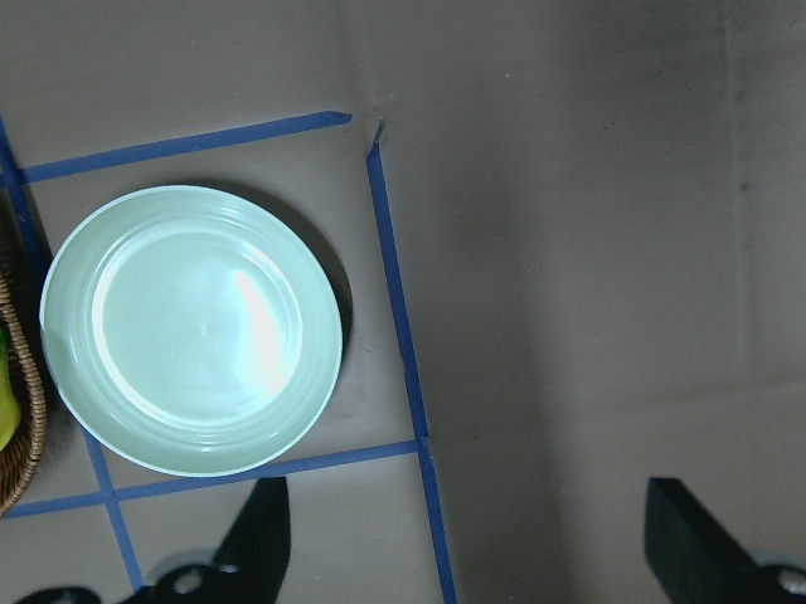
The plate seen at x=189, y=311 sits 40.6 centimetres from the camera.
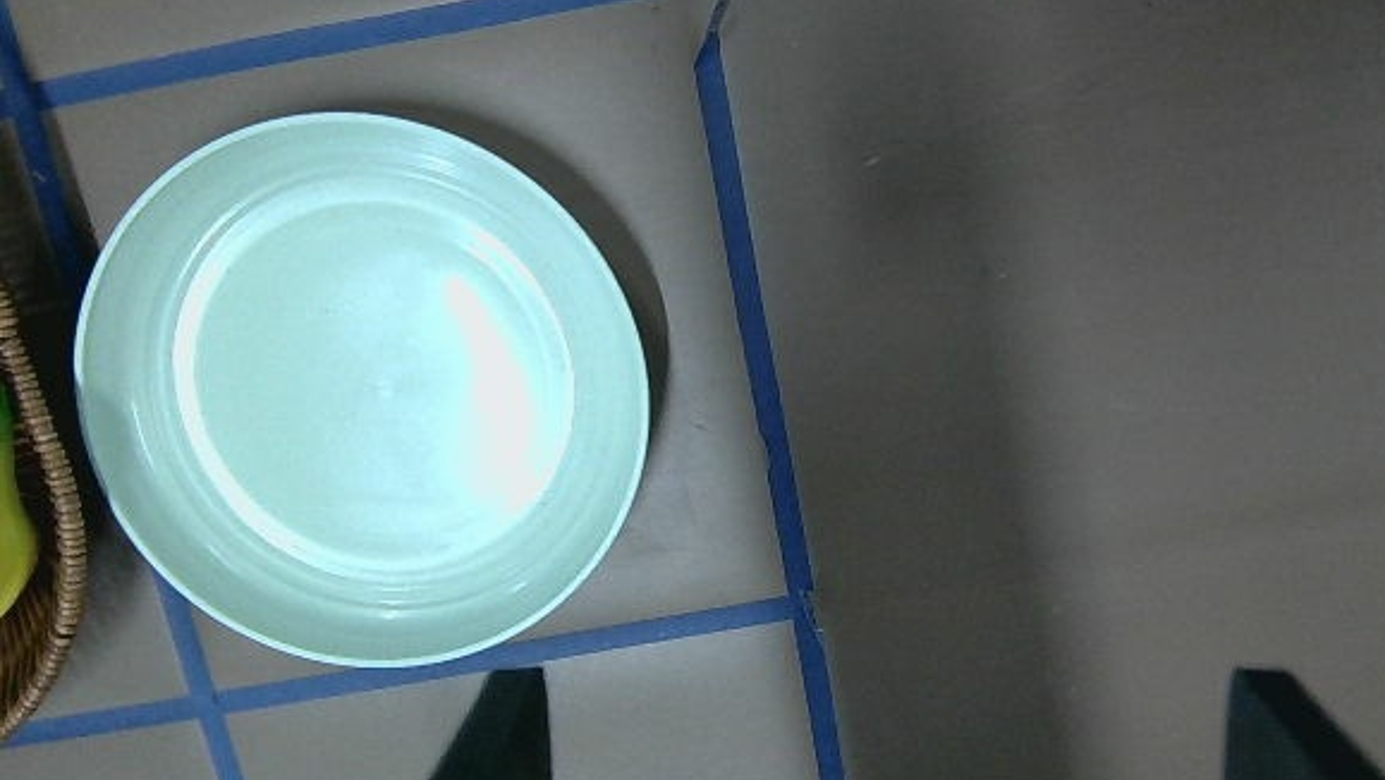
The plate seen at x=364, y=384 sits 40.8 centimetres from the camera.
